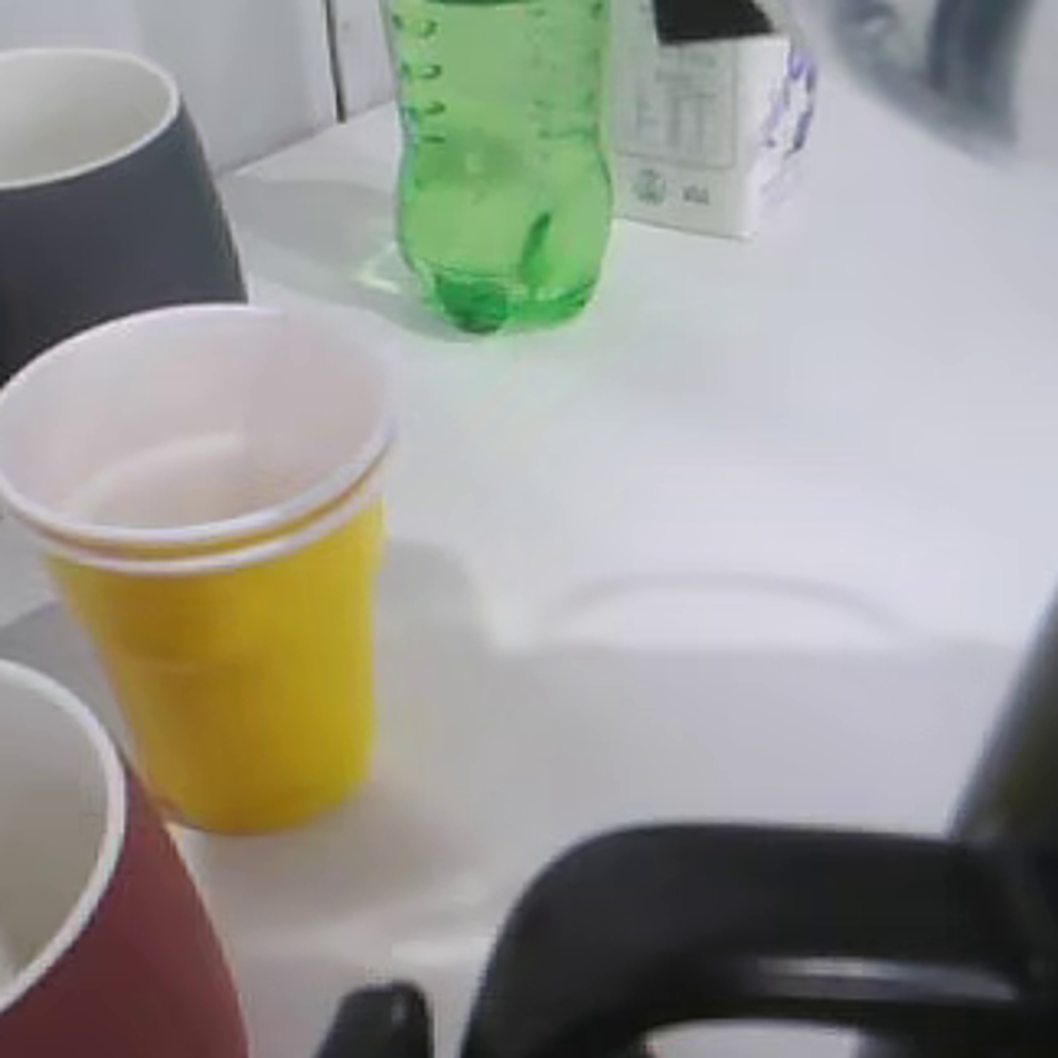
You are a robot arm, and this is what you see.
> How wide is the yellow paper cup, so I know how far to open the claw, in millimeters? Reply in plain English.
It's about 57 mm across.
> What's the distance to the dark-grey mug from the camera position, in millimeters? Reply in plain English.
350 mm, roughly.
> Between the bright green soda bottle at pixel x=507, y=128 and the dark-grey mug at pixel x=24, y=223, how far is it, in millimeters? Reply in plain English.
Somewhere around 129 mm.
